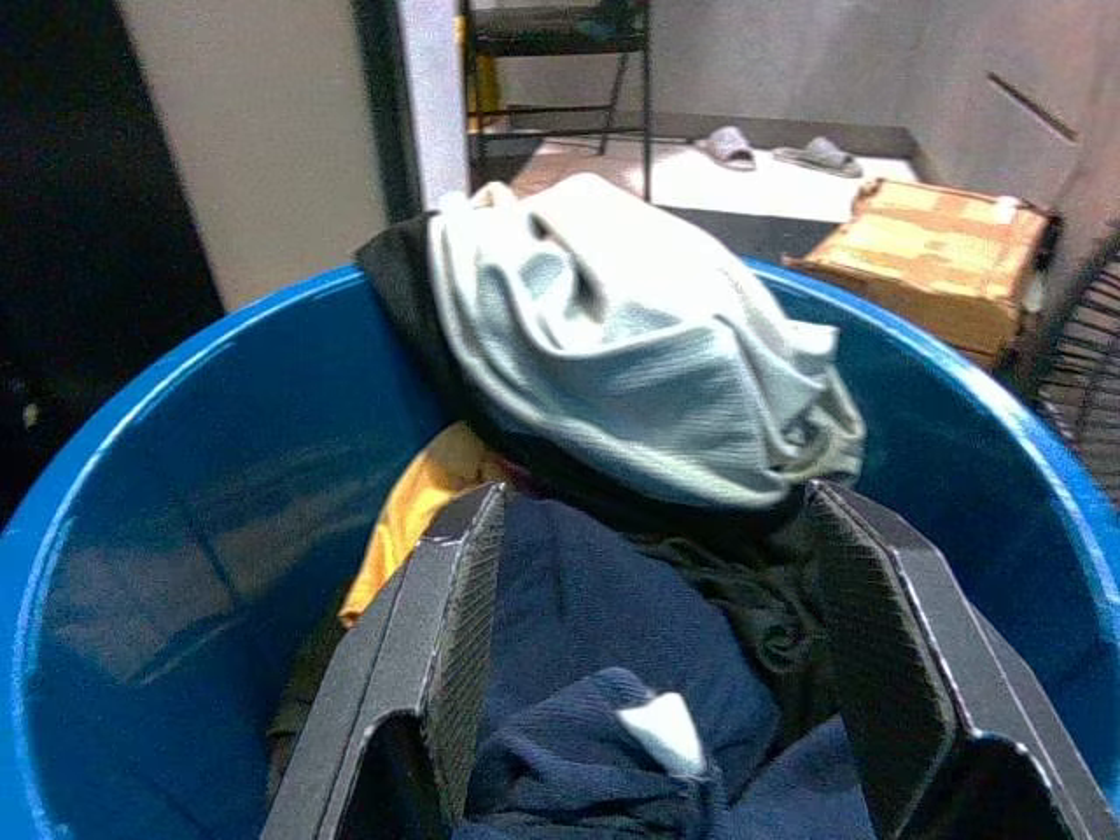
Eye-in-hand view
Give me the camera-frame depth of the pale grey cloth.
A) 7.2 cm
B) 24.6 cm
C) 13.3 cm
B
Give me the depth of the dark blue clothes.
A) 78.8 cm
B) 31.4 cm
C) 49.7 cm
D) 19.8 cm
D
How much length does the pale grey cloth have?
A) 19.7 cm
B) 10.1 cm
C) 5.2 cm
A
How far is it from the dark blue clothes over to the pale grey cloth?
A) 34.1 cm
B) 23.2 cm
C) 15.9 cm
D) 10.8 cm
D
